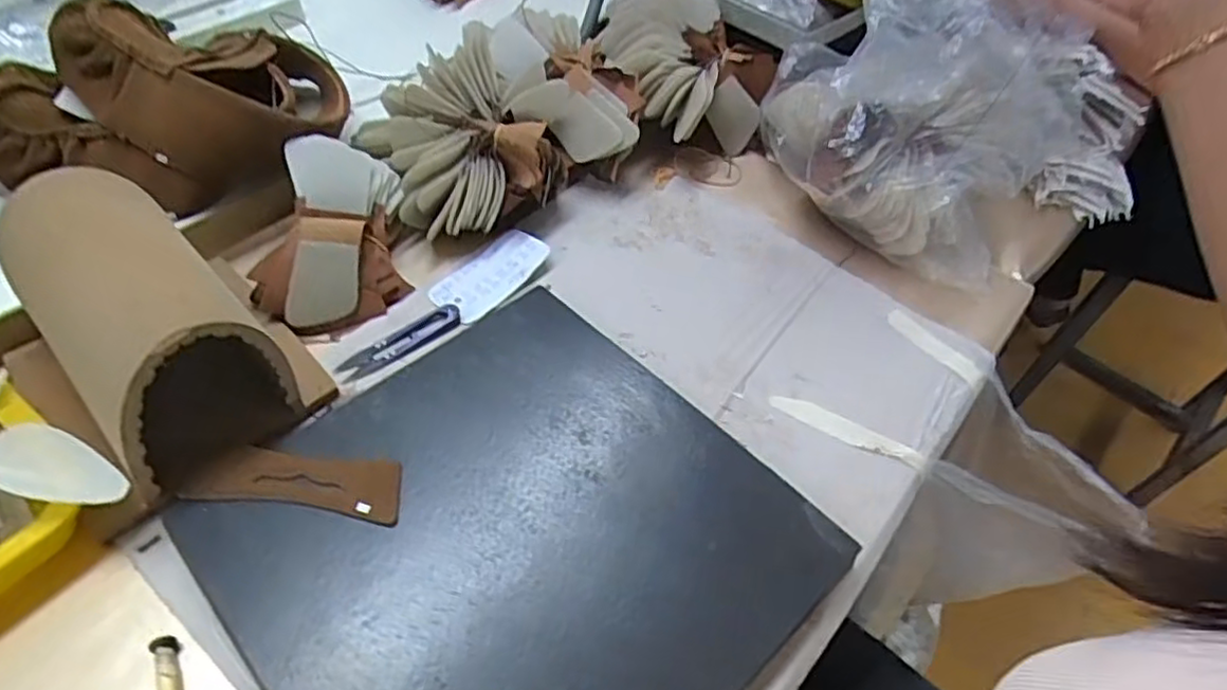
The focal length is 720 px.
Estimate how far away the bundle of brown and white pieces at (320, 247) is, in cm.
57.3
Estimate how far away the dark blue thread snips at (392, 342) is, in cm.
55.5
